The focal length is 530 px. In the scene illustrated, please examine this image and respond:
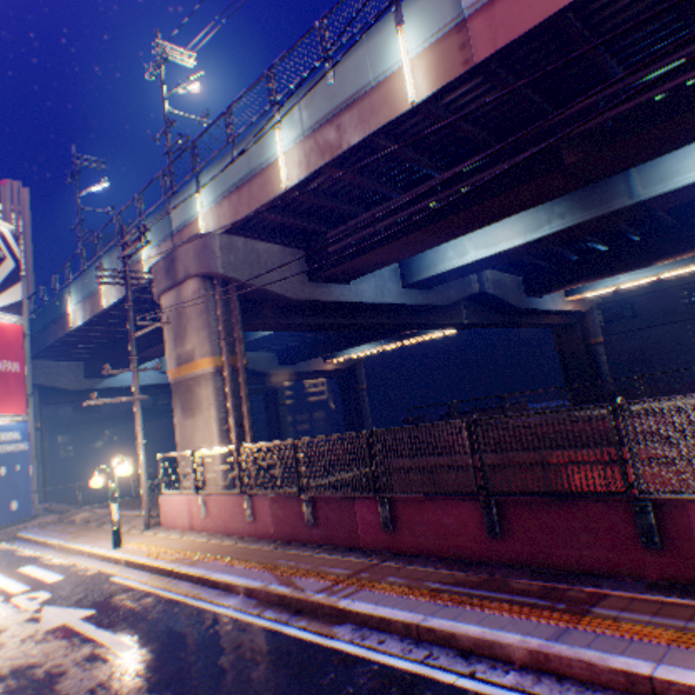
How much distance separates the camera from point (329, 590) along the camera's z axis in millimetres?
8544

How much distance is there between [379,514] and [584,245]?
23.5 meters

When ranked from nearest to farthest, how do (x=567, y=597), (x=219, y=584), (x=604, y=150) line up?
(x=567, y=597) → (x=219, y=584) → (x=604, y=150)

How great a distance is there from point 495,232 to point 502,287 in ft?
33.5

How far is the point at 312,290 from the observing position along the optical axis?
20.6 metres

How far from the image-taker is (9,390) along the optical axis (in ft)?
83.2

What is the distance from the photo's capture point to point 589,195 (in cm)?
1769

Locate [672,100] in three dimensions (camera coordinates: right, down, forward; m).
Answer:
(7.13, -5.43, 10.99)

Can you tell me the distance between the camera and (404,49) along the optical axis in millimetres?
12052

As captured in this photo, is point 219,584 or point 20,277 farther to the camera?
point 20,277

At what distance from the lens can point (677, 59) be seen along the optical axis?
10.6m

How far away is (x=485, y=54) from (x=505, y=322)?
2339 centimetres

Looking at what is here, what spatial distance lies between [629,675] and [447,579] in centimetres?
343

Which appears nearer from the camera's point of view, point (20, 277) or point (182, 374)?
point (182, 374)

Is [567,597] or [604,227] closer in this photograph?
[567,597]

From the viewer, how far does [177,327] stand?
19.4 meters

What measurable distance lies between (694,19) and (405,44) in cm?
593

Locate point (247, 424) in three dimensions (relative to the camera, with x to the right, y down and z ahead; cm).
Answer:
(-326, 247, 1809)

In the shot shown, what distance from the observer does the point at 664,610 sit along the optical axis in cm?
586

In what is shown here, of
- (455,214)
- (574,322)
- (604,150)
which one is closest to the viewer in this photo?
(604,150)

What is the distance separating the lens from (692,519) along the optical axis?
247 inches

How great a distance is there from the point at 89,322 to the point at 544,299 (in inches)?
1049

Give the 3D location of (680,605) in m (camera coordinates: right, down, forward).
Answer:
(3.72, 2.86, 5.90)
